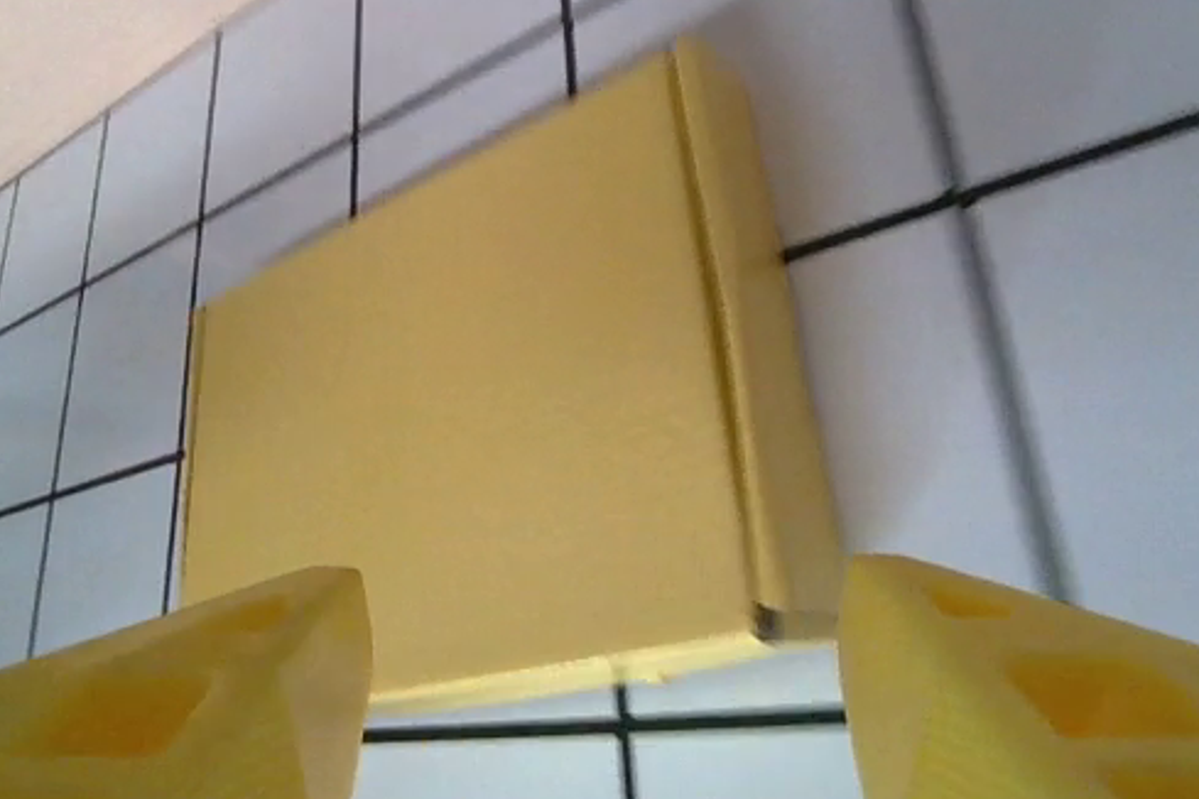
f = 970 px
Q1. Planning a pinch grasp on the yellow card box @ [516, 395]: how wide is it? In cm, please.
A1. About 13 centimetres.

